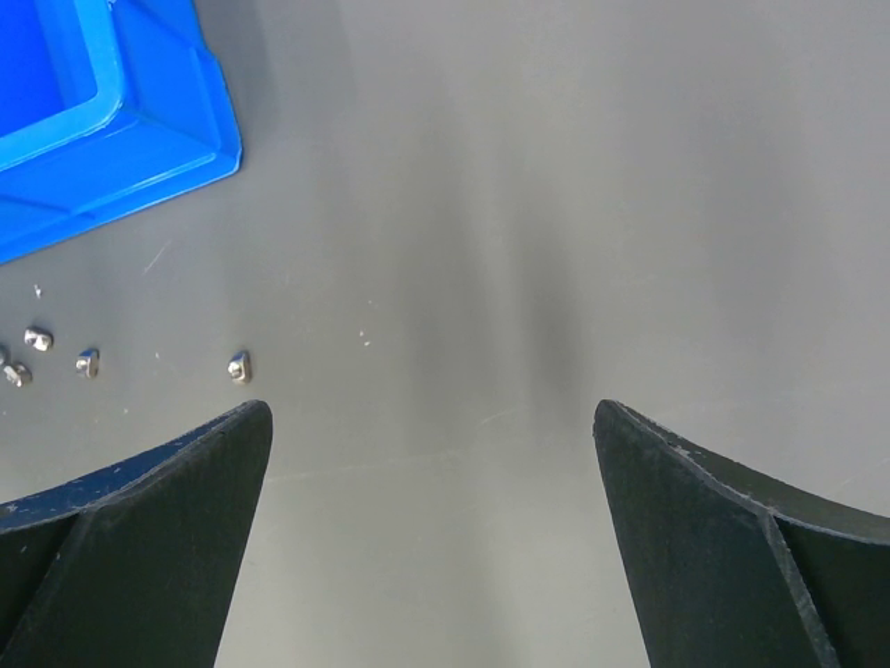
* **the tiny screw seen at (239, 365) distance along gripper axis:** 8 centimetres
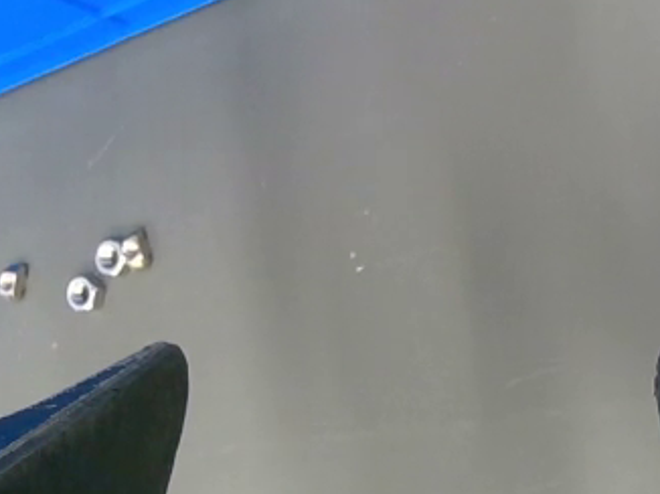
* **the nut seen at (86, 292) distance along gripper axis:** 10 centimetres
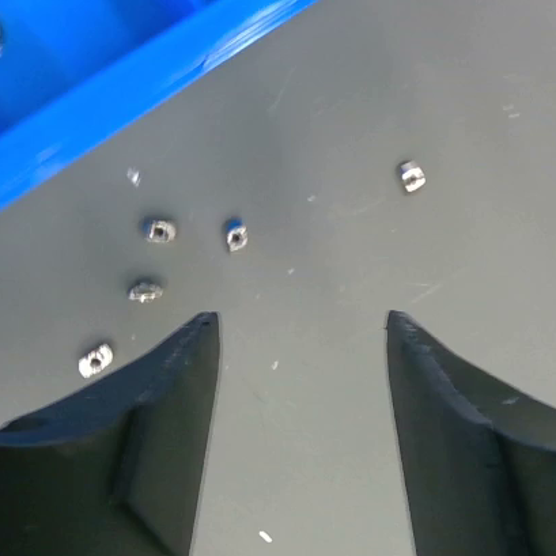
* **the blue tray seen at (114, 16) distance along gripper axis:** 12 centimetres
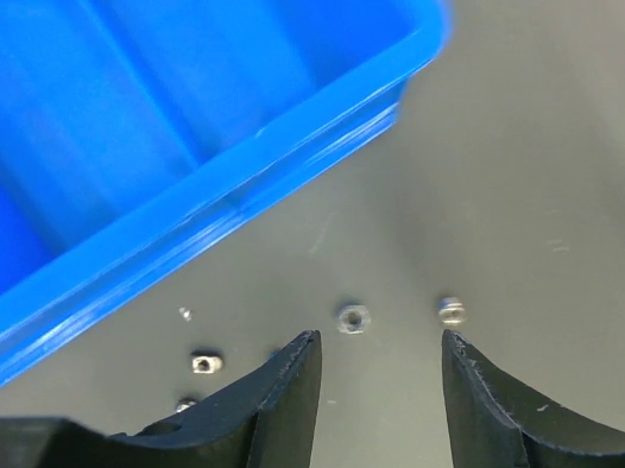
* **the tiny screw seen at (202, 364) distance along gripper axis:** 3 centimetres
